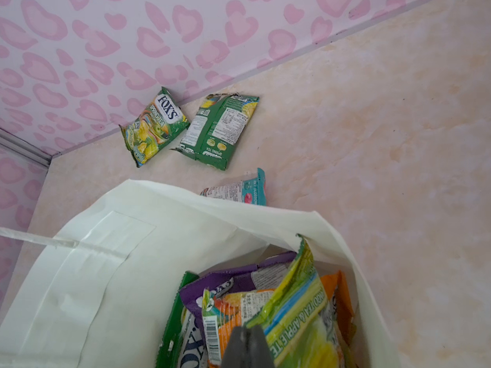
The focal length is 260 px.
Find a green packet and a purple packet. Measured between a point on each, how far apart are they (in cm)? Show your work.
Green packet: pixel (225, 113), depth ≈ 48.6 cm
Purple packet: pixel (259, 276), depth ≈ 27.9 cm
Offset in the image plane ≈ 22.4 cm
Depth offset = 48.6 − 27.9 = 20.7 cm
Total distance = √(offset in the image plane² + depth offset²) = √(22.4² + 20.7²) = 30.5 cm
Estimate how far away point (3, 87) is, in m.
0.61
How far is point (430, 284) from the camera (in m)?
0.28
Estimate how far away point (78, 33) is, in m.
0.51
